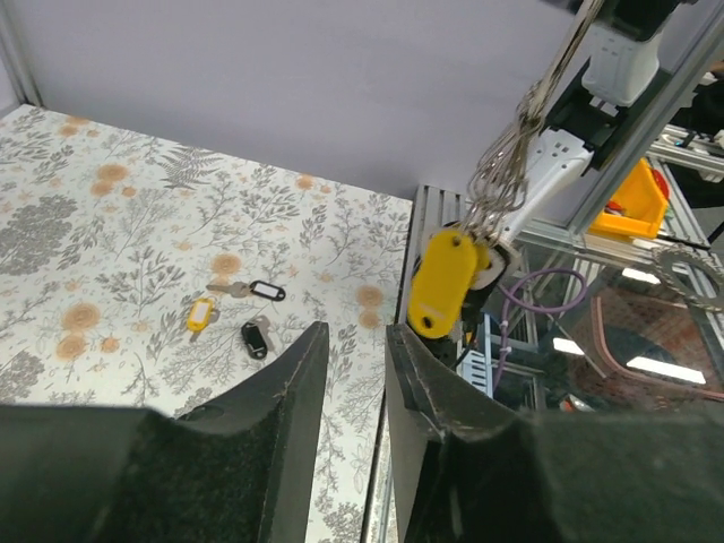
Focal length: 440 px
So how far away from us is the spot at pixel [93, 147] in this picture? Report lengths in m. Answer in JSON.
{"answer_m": 0.718}
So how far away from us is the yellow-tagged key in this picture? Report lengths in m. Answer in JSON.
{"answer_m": 0.538}
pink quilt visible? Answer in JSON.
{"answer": false}
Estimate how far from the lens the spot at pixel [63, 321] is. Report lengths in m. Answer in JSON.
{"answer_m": 0.504}
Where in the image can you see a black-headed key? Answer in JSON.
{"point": [255, 337]}
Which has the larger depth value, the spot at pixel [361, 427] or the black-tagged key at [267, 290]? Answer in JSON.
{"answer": "black-tagged key at [267, 290]"}
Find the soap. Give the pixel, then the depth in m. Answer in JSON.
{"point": null, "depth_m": null}
